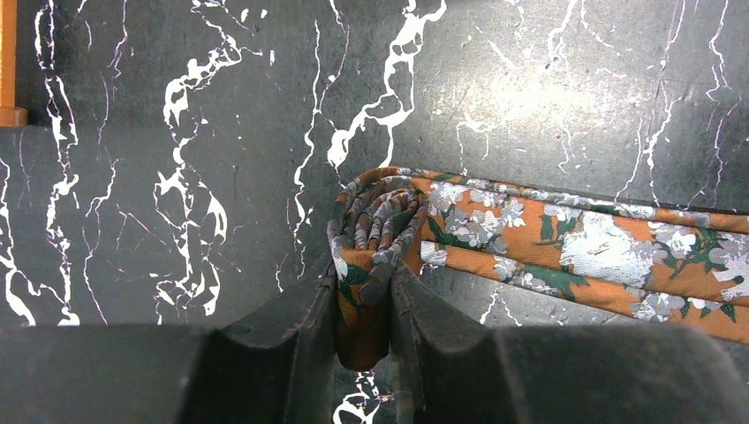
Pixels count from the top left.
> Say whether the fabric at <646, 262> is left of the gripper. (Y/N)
N.
